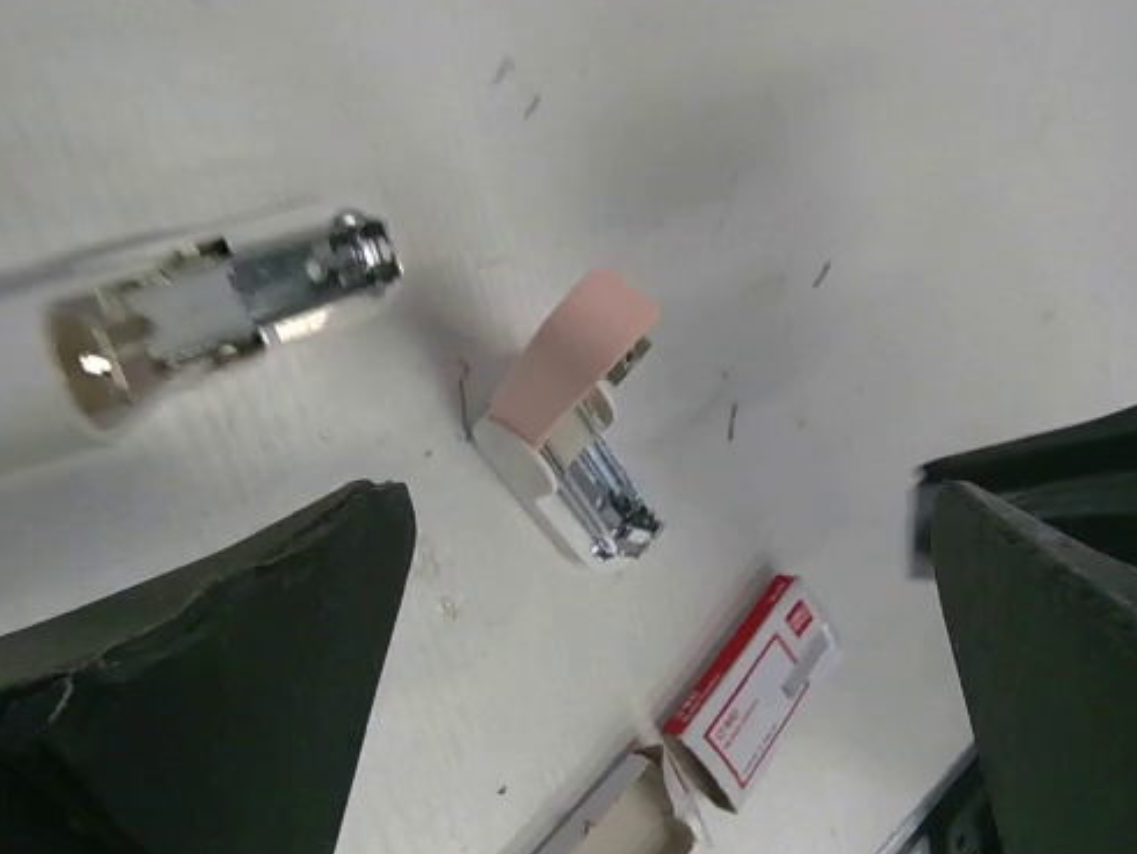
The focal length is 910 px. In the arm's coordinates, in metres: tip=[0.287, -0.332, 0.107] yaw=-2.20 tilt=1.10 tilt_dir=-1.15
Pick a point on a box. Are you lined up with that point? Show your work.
Box: at (722, 734)
Going straight down, the gripper lands at: (392, 465)
Error right in the image ~ 0.102 m
Error up in the image ~ -0.086 m
Image right, in the arm's axes = (cos(yaw), sin(yaw)) = (cos(-2.20), sin(-2.20)) = (-0.589, -0.808)
Image up, in the arm's axes = (-sin(yaw), cos(yaw)) = (0.808, -0.589)
Move = error right * image right + error up * image up = 0.102 * (-0.589, -0.808) + (-0.086) * (0.808, -0.589) = (-0.130, -0.032) m
New position = tip + move = (0.287, -0.332) + (-0.130, -0.032) = (0.157, -0.364) m
Length of the move = sqrt((-0.130)**2 + (-0.032)**2) = 0.134 m
Lined up (within 0.02 m)? 0.134 >= 0.02, so no
